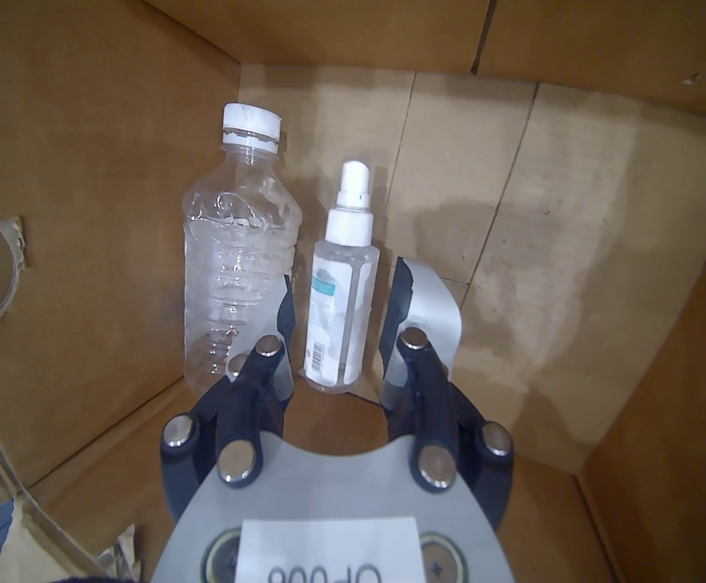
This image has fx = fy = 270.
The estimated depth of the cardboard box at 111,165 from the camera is 4.6 in.
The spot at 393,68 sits 5.5 in from the camera.
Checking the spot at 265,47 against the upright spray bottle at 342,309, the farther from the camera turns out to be the spot at 265,47.
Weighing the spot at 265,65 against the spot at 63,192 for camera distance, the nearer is the spot at 63,192.
